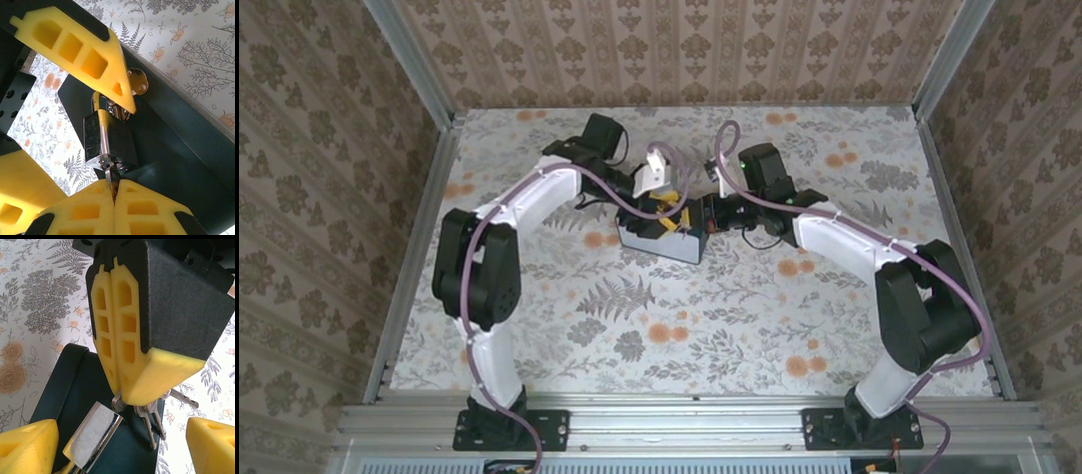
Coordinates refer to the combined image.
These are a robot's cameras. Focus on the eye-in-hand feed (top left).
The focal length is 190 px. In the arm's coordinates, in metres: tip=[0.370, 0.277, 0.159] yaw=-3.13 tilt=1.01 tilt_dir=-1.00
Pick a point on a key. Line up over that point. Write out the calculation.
Key: at (111, 175)
Where the gripper would land: (202, 188)
Offset right in the picture ≈ 0.002 m
Offset up in the picture ≈ 0.006 m
Picture right, in the arm's axes = (cos(yaw), sin(yaw)) = (cos(-3.13), sin(-3.13)) = (-1.000, -0.012)
Picture up, in the arm's axes = (-sin(yaw), cos(yaw)) = (0.012, -1.000)
Move = offset right · picture right + offset up · picture up = 0.002 · (-1.000, -0.012) + 0.006 · (0.012, -1.000) = (-0.002, -0.006) m
Target = tip + move = (0.370, 0.277) + (-0.002, -0.006) = (0.368, 0.271) m
Distance to move = √((-0.002)² + (-0.006)²) = 0.006 m
Already lined up (within 0.02 m)? 0.006 < 0.02, so yes
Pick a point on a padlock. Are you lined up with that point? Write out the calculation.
Padlock: at (109, 139)
Where the gripper would land: (202, 188)
Offset right in the picture ≈ 0.000 m
Offset up in the picture ≈ 0.024 m
Picture right, in the arm's axes = (cos(yaw), sin(yaw)) = (cos(-3.13), sin(-3.13)) = (-1.000, -0.012)
Picture up, in the arm's axes = (-sin(yaw), cos(yaw)) = (0.012, -1.000)
Move = offset right · picture right + offset up · picture up = 0.000 · (-1.000, -0.012) + 0.024 · (0.012, -1.000) = (0.000, -0.024) m
Target = tip + move = (0.370, 0.277) + (0.000, -0.024) = (0.370, 0.253) m
Distance to move = √(0.000² + (-0.024)²) = 0.024 m
Lined up (within 0.02 m)? 0.024 ≥ 0.02, so no
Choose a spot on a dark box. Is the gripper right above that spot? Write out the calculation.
Dark box: at (183, 161)
Where the gripper would land: (202, 188)
Offset right in the picture ≈ 0.028 m (measured parallel to the ground, though from here the point appears left of the landing spot)
Offset up in the picture ≈ 0.013 m
Picture right, in the arm's axes = (cos(yaw), sin(yaw)) = (cos(-3.13), sin(-3.13)) = (-1.000, -0.012)
Picture up, in the arm's axes = (-sin(yaw), cos(yaw)) = (0.012, -1.000)
Move = offset right · picture right + offset up · picture up = 0.028 · (-1.000, -0.012) + 0.013 · (0.012, -1.000) = (-0.028, -0.013) m
Target = tip + move = (0.370, 0.277) + (-0.028, -0.013) = (0.342, 0.264) m
Distance to move = √((-0.028)² + (-0.013)²) = 0.031 m
Lined up (within 0.02 m)? 0.031 ≥ 0.02, so no
